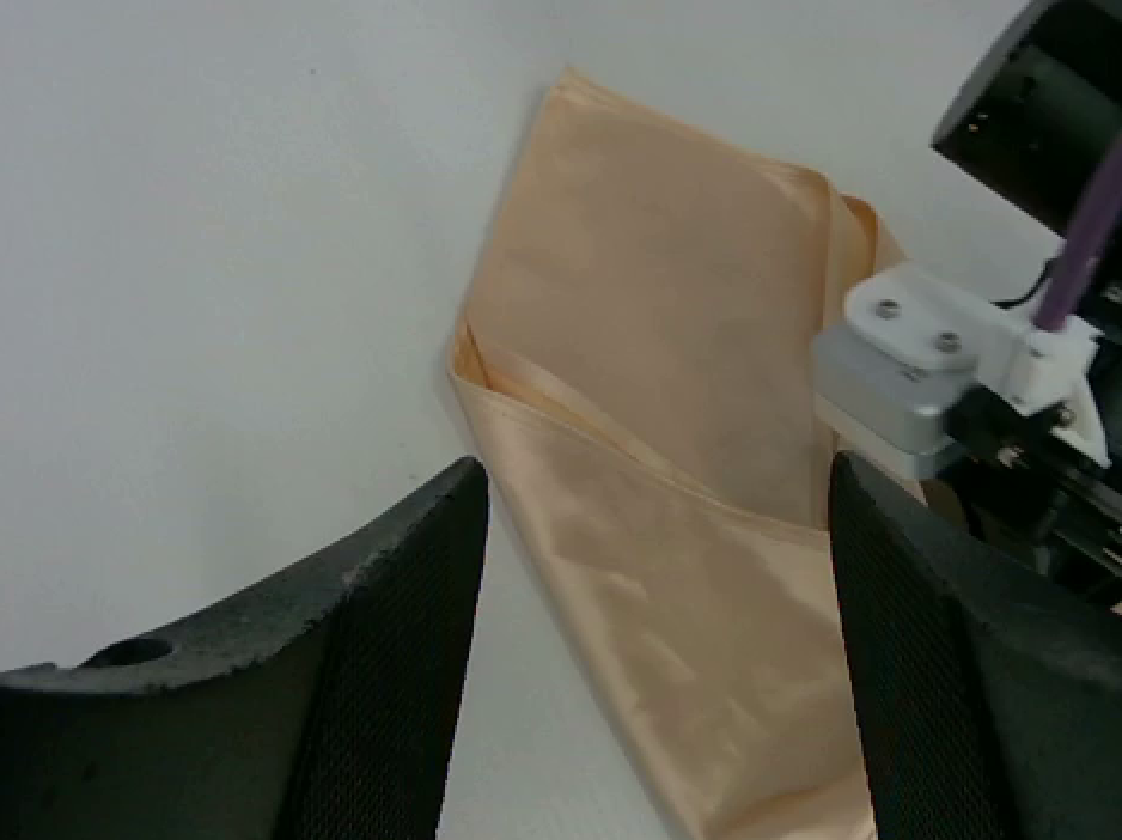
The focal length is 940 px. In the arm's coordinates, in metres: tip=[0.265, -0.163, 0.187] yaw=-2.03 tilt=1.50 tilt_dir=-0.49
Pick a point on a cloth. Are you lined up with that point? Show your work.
Cloth: pixel (663, 271)
Where the gripper would land if lowered vertically: (453, 735)
Error right in the image ≈ 0.067 m
Error up in the image ≈ 0.197 m
Image right, in the arm's axes = (cos(yaw), sin(yaw)) = (cos(-2.03), sin(-2.03)) = (-0.443, -0.896)
Image up, in the arm's axes = (-sin(yaw), cos(yaw)) = (0.896, -0.443)
Move = error right × image right + error up × image up = 0.067 × (-0.443, -0.896) + 0.197 × (0.896, -0.443) = (0.147, -0.147) m
Target = tip + move = (0.265, -0.163) + (0.147, -0.147) = (0.412, -0.310) m
Length of the move = √(0.147² + (-0.147)²) = 0.208 m
Lined up (within 0.02 m)? 0.208 ≥ 0.02, so no
